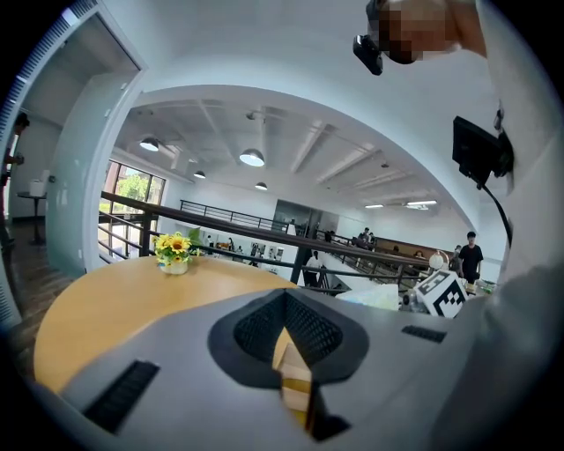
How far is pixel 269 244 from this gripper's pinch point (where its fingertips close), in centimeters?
535.8

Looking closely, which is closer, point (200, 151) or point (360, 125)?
point (360, 125)

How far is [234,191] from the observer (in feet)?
17.686

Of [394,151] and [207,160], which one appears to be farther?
[207,160]

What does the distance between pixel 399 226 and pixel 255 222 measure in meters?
6.273

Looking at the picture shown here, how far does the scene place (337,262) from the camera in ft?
13.856

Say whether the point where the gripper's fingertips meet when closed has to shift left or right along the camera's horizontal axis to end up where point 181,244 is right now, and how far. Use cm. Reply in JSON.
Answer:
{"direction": "left", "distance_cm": 44.1}

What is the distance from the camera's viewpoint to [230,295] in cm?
47.2

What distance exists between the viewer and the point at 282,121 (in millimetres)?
2864

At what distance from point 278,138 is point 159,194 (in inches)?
203.08

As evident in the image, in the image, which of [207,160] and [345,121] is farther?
[207,160]

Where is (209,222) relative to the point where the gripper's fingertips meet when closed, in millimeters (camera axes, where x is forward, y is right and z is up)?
(782, -531, 66)

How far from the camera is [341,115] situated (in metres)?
0.883

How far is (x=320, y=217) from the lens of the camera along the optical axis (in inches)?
236.36

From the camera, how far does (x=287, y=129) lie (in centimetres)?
317.0

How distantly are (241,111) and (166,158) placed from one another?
10.316 ft

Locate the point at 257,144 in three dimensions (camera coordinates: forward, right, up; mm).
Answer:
(4049, -804, 2666)

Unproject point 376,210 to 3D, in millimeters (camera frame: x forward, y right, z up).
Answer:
(5780, 4711, 654)

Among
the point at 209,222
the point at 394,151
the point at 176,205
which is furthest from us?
the point at 176,205

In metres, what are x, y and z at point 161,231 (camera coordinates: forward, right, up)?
(4.705, -5.296, -0.315)

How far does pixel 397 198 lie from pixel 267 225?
18.028 feet

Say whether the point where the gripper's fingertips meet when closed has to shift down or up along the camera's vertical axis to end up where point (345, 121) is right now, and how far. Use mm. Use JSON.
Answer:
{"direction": "up", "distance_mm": 953}

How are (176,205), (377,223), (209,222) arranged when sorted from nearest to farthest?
(209,222), (176,205), (377,223)

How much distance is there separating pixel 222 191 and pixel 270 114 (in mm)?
3979

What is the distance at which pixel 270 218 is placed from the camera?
18.419 ft

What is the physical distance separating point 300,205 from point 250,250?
2908 millimetres

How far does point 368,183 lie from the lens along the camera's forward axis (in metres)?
4.358
